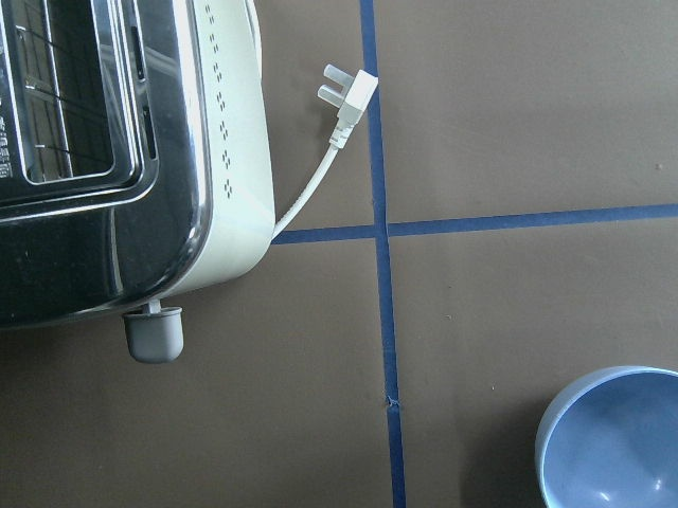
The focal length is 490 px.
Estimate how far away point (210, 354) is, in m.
0.385
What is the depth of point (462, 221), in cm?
37.2
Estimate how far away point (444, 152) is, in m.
0.369
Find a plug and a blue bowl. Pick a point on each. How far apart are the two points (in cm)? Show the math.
Plug: at (352, 101), depth ≈ 33.8 cm
Blue bowl: at (608, 429), depth ≈ 37.4 cm
Difference across the image ≈ 30.8 cm
Depth difference = 37.4 − 33.8 = 3.6 cm
Distance = √(difference across the image² + depth difference²) = √(30.8² + 3.6²) = 31.0 cm
